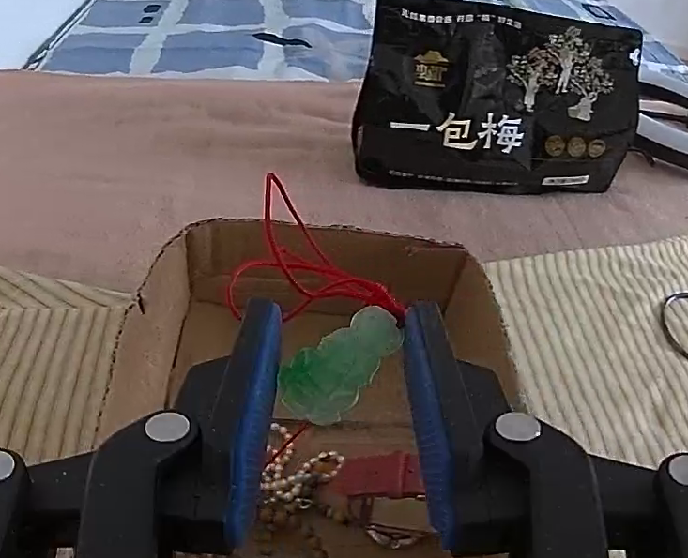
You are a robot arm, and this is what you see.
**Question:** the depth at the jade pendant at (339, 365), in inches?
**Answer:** Around 4.9 in

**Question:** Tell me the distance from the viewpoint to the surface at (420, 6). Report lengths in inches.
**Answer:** Around 15.2 in

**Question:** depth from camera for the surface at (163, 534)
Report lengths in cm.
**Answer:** Around 7.0 cm

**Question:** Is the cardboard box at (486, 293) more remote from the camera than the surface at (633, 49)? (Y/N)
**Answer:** N

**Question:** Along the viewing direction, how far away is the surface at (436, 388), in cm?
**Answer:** Around 9.6 cm

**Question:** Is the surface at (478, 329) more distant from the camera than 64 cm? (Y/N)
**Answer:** N

